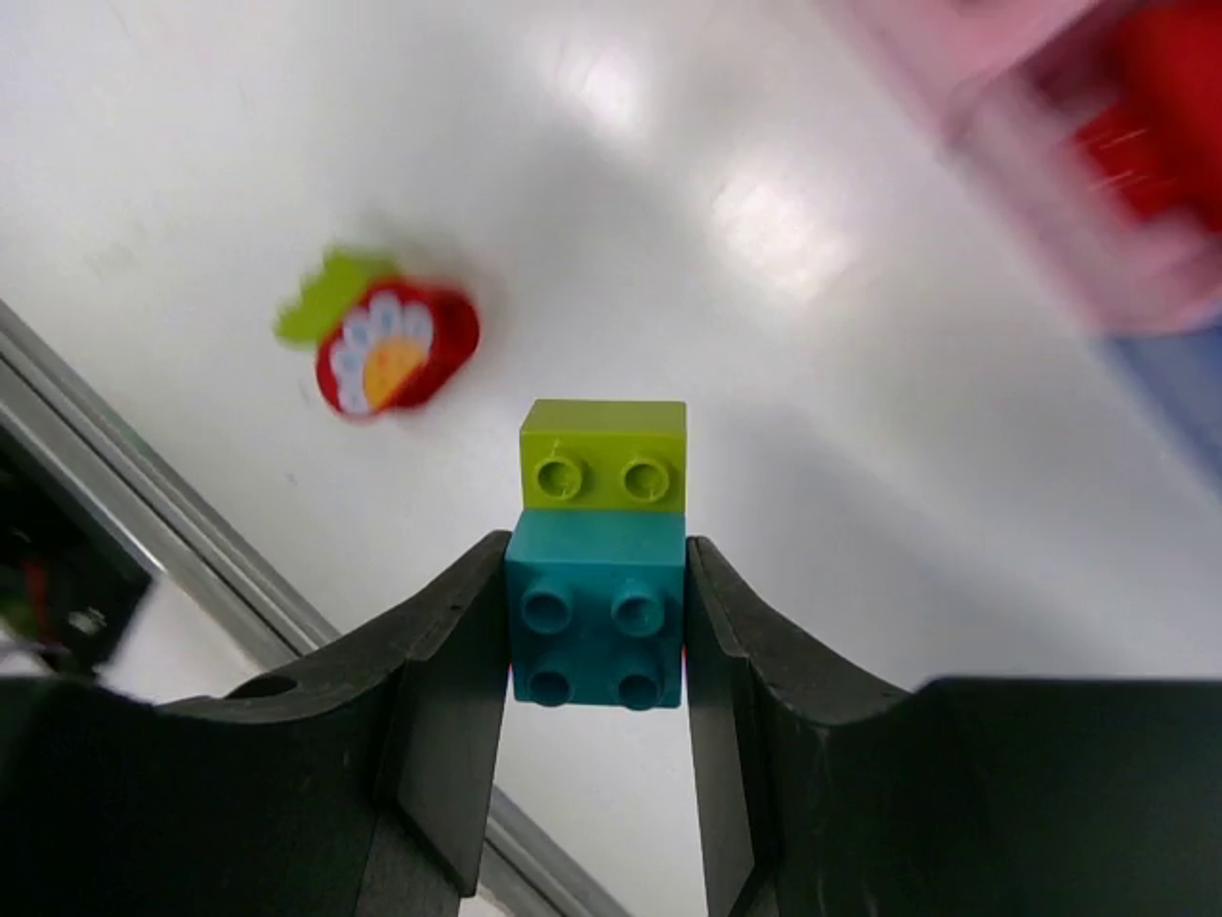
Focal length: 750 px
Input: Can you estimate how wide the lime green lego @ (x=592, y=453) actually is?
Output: 3.0cm.
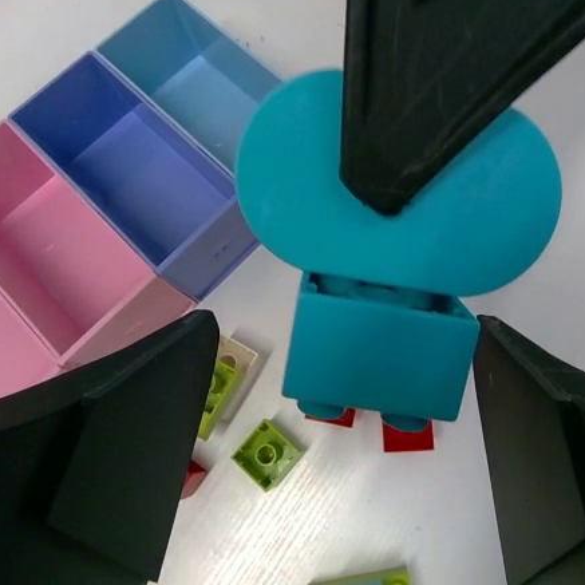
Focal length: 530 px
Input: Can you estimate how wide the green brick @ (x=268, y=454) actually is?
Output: 3.3cm.
